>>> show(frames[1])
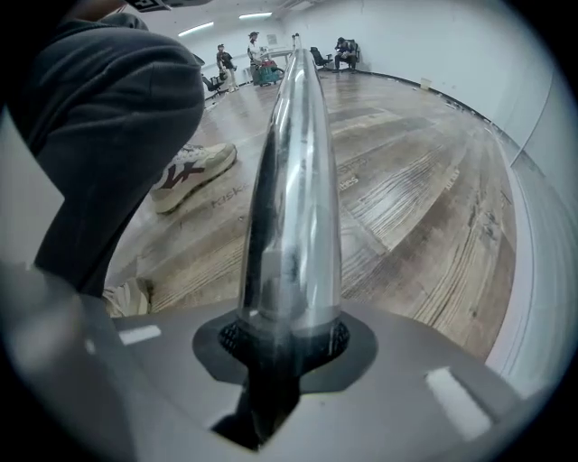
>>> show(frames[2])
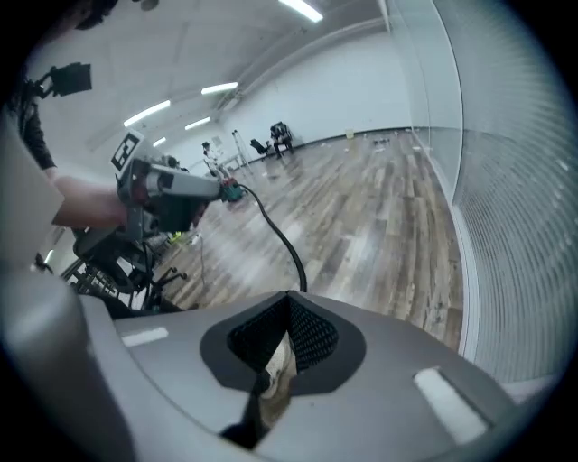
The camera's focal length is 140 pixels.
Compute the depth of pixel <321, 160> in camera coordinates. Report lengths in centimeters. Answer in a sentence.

It's 252.1 cm away.

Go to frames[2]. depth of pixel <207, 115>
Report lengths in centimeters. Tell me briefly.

About 441.9 cm.

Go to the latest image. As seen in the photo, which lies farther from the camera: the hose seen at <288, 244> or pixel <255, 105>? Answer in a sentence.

Pixel <255, 105> is further.

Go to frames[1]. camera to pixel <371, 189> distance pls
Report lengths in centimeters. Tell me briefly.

Looks like 23.7 cm.

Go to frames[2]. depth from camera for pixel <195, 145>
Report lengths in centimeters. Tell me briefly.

Somewhere near 487.4 cm.

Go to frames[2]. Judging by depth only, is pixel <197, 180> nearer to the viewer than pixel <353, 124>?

Yes.

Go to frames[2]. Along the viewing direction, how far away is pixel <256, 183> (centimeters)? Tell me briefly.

Roughly 293.4 cm from the viewpoint.

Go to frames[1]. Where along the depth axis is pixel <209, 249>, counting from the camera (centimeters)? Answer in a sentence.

The camera is 23.0 cm from pixel <209, 249>.

